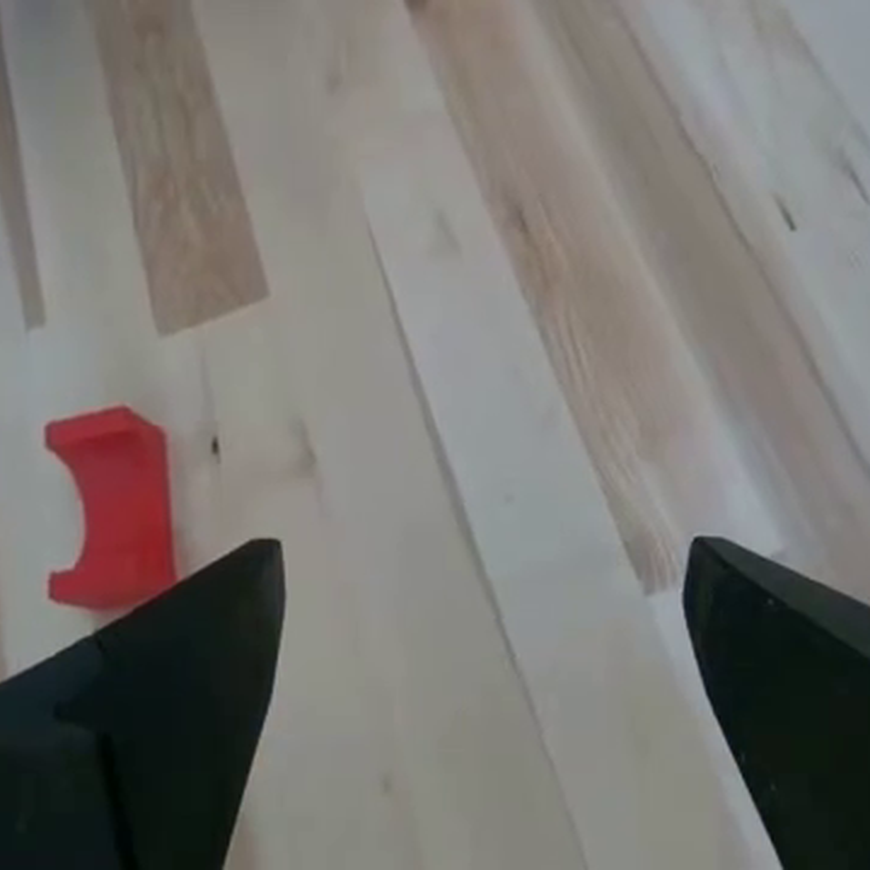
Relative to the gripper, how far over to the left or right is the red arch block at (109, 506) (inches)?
4.5 in to the left or so.

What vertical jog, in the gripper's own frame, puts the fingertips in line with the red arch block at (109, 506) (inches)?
Move 2.3 in down.

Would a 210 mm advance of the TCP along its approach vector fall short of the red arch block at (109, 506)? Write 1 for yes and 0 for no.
0

